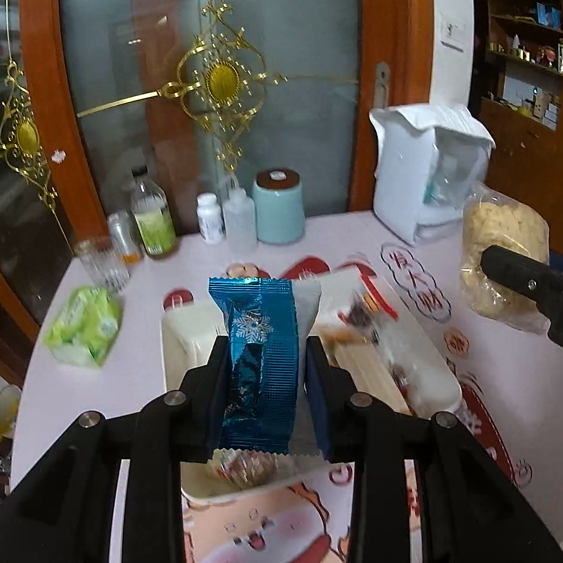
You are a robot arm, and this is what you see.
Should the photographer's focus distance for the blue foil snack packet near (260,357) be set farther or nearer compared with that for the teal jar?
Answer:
nearer
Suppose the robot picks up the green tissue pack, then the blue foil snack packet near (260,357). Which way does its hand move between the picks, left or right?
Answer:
right
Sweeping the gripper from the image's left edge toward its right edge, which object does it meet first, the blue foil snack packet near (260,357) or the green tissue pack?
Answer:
the green tissue pack
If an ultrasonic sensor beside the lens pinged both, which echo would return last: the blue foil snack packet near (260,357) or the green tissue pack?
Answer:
the green tissue pack
